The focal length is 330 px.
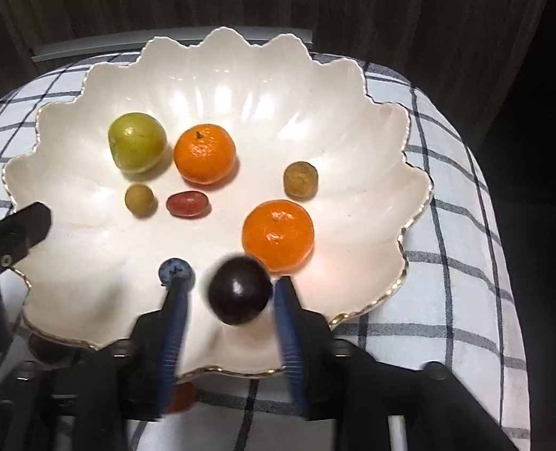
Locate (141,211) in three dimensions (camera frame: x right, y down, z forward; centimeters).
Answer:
(-10.0, -0.9, 22.8)

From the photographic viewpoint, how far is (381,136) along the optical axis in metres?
0.221

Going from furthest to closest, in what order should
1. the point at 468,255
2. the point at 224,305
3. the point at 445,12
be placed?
the point at 445,12 → the point at 468,255 → the point at 224,305

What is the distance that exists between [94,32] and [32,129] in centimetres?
33.1

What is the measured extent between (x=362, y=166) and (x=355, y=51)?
1.292 feet

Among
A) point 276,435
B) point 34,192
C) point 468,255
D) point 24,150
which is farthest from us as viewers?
point 24,150

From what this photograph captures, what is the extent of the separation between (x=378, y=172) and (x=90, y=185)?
0.730 feet

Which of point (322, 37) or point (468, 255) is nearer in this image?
point (468, 255)

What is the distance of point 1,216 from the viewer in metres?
0.225

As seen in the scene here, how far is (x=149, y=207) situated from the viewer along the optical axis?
9.03 inches

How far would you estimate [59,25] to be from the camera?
0.444 meters

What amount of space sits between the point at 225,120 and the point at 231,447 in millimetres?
258

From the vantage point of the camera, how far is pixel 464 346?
0.189 meters

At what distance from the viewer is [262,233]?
195 mm

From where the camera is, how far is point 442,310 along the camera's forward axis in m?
0.204

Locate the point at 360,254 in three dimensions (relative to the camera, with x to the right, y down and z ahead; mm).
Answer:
(50, 18, 195)

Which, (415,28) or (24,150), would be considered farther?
(415,28)

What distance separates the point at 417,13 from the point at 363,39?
111mm

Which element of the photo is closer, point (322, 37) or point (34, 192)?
point (34, 192)

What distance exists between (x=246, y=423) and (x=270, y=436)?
0.016 metres

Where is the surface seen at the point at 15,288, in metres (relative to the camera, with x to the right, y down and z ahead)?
(-0.203, 0.055, 0.197)

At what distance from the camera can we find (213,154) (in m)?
0.227

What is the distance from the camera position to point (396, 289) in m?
0.142
